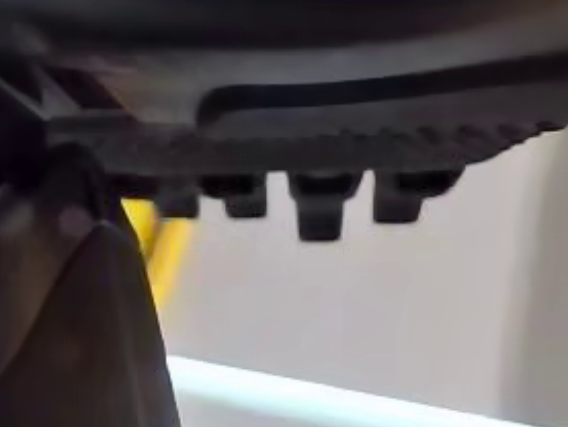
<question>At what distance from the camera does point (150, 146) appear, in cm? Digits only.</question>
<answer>8.0</answer>
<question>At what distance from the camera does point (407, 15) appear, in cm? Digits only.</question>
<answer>6.1</answer>
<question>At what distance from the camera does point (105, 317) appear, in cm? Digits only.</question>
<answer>6.9</answer>
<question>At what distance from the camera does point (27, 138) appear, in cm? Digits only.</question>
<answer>6.4</answer>
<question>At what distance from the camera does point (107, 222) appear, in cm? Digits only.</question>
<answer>7.0</answer>
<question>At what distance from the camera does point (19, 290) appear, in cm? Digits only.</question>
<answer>5.7</answer>
